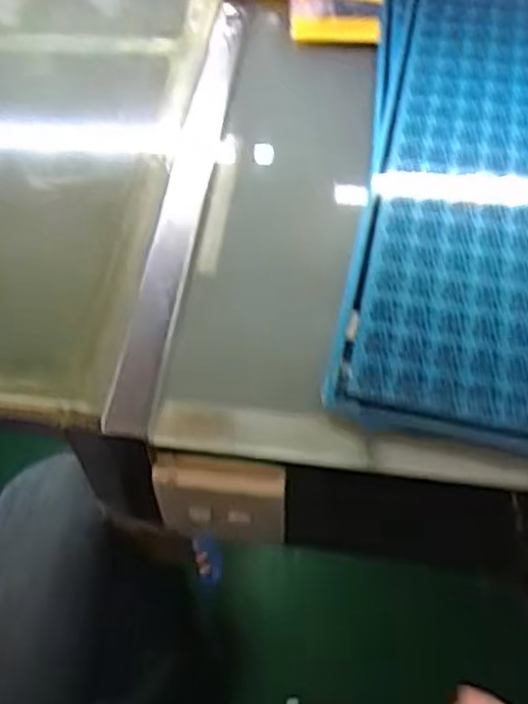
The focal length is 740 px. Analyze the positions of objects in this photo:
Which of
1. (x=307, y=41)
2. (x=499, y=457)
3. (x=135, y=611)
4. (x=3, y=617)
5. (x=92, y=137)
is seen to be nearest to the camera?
(x=499, y=457)

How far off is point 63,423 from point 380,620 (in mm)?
630

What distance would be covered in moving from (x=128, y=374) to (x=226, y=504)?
0.349ft

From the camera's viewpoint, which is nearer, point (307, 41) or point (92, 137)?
point (307, 41)

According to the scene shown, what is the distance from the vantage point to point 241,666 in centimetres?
97.7

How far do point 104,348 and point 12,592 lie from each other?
20.1 centimetres

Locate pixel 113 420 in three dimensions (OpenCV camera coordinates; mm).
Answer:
(-94, 42, 465)

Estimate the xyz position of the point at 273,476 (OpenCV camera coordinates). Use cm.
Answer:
(0.6, 7.8, 48.4)

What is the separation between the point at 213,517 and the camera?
20.16 inches

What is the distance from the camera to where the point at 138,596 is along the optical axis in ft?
3.275

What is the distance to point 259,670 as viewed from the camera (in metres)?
0.976

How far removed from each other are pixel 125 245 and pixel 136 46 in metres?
0.233

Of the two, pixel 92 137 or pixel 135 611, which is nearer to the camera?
pixel 92 137

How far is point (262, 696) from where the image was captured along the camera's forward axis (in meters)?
0.965

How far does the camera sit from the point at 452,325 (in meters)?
0.491

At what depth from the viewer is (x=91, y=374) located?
1.595 feet

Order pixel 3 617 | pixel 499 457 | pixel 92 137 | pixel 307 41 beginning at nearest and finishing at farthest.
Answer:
1. pixel 499 457
2. pixel 3 617
3. pixel 307 41
4. pixel 92 137

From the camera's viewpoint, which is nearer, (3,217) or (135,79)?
(135,79)

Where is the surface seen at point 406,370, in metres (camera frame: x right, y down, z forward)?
(0.088, 0.011, 0.472)

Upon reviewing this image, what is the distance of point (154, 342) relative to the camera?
0.496 metres

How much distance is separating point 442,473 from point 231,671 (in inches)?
25.04

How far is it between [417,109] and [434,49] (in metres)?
0.091

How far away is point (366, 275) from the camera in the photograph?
517 mm
